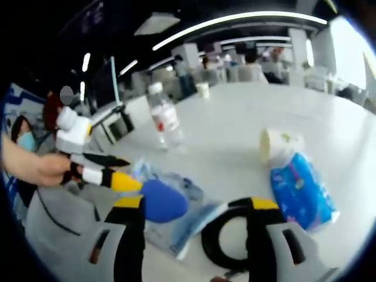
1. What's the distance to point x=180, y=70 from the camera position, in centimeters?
About 300.1 centimeters from the camera.
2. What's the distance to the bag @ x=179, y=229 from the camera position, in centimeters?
About 14.4 centimeters from the camera.
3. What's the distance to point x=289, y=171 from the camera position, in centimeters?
About 16.9 centimeters from the camera.
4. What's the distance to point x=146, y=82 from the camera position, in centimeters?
About 384.9 centimeters from the camera.
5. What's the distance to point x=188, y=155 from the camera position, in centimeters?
About 30.1 centimeters from the camera.
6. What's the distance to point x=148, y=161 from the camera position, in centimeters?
About 32.0 centimeters from the camera.
